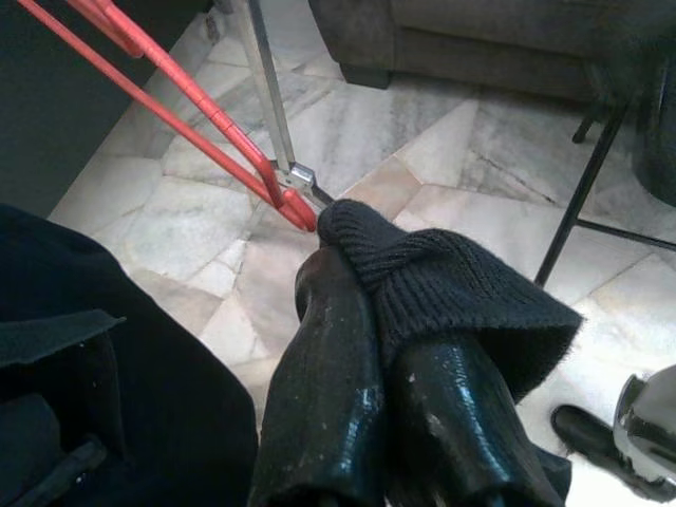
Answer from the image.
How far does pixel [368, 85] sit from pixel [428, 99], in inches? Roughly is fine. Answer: 6
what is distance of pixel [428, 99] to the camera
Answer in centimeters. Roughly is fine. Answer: 97
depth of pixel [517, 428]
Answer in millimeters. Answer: 61
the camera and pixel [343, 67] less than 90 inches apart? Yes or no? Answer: yes
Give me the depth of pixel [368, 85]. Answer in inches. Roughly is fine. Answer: 38
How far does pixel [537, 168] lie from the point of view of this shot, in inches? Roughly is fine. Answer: 35
